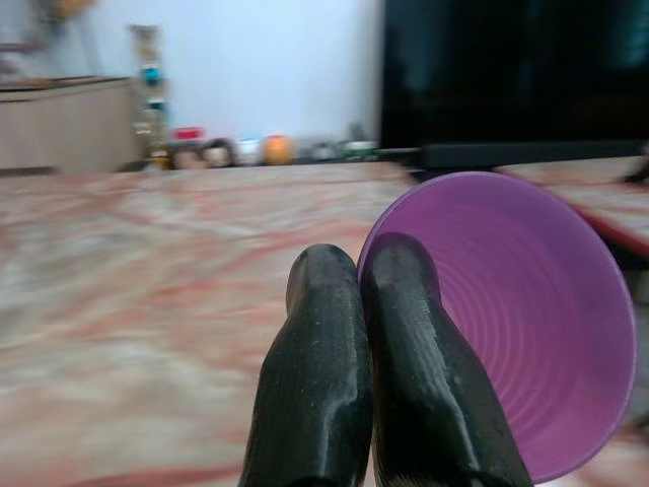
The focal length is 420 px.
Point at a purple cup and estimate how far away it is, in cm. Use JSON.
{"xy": [534, 293], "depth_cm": 12.4}
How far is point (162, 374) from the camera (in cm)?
32.3
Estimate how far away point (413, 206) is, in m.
0.11
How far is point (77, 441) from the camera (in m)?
0.27
